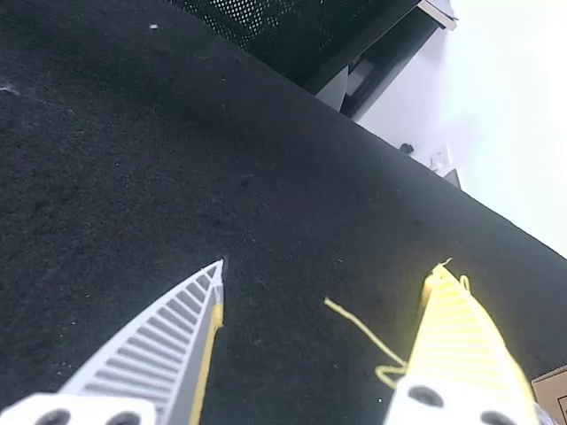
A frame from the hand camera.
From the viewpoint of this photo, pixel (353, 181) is fourteen inches away.
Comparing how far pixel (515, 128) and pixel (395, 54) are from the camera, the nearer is pixel (515, 128).
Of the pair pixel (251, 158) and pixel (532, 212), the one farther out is pixel (532, 212).
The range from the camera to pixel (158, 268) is eight inches.
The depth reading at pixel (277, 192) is eleven inches.
